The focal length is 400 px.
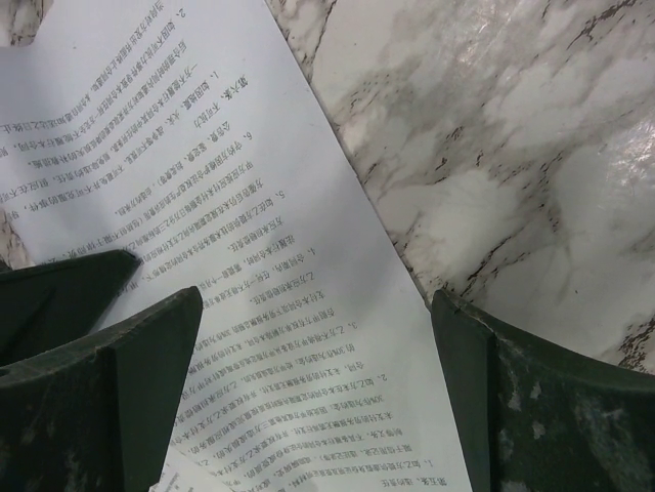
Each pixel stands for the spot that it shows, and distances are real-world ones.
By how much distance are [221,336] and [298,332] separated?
0.152 feet

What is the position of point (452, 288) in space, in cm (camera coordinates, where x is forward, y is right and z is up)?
(14.8, 4.5, -1.5)

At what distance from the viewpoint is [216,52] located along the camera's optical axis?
15.6 cm

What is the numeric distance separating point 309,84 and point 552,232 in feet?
0.320

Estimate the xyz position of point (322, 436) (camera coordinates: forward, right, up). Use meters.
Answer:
(0.199, -0.004, -0.093)

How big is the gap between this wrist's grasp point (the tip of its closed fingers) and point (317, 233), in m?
0.030

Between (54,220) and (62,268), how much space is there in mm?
35

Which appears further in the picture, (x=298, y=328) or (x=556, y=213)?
(x=298, y=328)

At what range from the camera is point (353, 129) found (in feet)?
0.473

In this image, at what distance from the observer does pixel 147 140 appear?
183mm

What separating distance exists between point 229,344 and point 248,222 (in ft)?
0.225

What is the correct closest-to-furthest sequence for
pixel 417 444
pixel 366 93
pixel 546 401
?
pixel 546 401
pixel 366 93
pixel 417 444

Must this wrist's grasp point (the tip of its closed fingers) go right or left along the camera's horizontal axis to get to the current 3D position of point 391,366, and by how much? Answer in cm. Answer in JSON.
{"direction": "right", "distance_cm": 3.2}

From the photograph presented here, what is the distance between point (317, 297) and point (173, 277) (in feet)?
0.267

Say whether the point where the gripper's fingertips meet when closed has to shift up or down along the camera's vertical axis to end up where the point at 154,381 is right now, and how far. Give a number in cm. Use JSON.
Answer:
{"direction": "down", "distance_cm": 1.8}

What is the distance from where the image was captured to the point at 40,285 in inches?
7.10

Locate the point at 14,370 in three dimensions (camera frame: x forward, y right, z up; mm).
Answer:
(79, -63, -24)

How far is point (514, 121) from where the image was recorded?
0.123 m

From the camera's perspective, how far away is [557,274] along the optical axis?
0.132m

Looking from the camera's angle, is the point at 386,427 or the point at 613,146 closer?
the point at 613,146

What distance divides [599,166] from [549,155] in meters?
0.014

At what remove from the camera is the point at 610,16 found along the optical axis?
0.107 m

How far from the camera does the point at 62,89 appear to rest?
194 mm

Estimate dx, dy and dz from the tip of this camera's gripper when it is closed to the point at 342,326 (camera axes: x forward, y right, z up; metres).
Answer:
(0.024, 0.011, -0.014)

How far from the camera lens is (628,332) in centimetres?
12.9

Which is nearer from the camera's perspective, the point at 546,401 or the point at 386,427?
the point at 546,401

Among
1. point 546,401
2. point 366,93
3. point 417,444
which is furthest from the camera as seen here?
point 417,444
